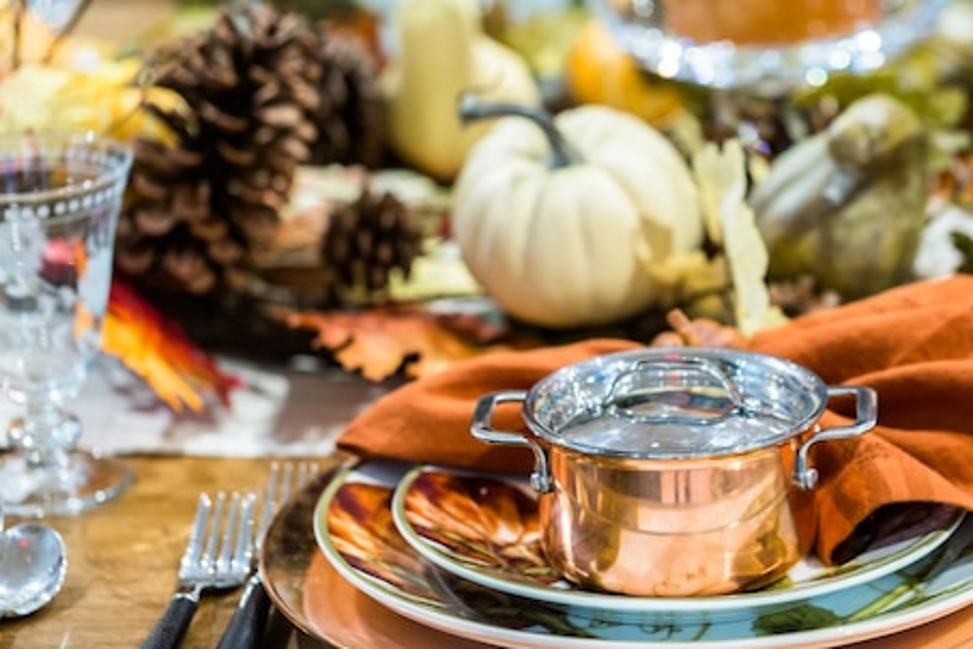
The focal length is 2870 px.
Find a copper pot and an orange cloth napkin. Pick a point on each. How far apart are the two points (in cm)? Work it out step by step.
Copper pot: pixel (671, 465), depth ≈ 105.4 cm
Orange cloth napkin: pixel (937, 405), depth ≈ 118.7 cm
Offset across the image ≈ 11.2 cm
Depth offset = 118.7 - 105.4 = 13.3 cm
Straight-line distance = √(offset across the image² + depth offset²) = √(11.2² + 13.3²) = 17.4 cm
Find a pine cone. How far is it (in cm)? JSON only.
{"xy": [220, 151], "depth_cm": 147.8}
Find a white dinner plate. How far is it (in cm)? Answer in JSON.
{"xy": [656, 643], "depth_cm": 104.6}
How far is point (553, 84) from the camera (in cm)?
180.8
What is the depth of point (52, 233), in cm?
126.2
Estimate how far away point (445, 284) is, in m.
1.540
